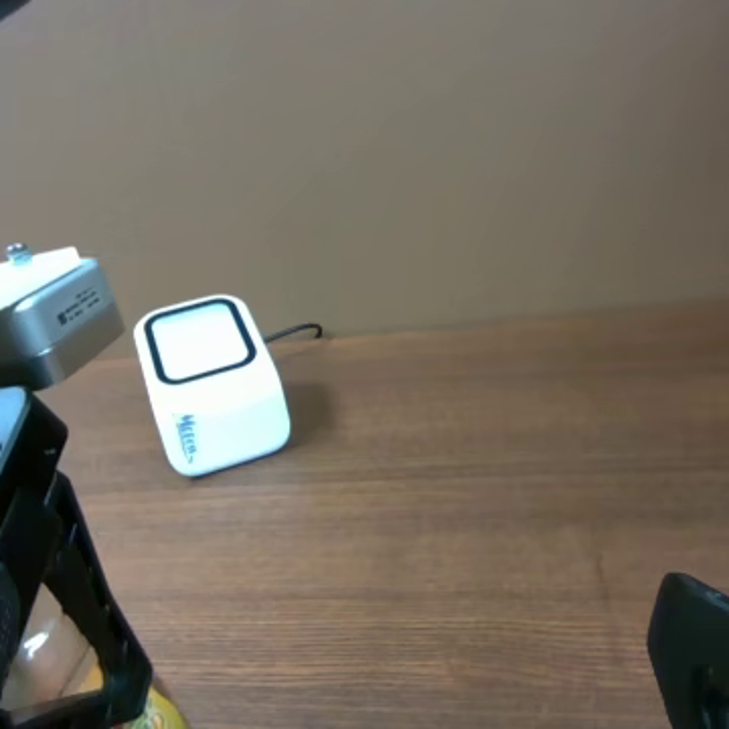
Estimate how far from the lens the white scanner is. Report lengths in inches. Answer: 17.8 inches.
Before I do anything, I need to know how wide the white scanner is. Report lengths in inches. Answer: 3.5 inches.
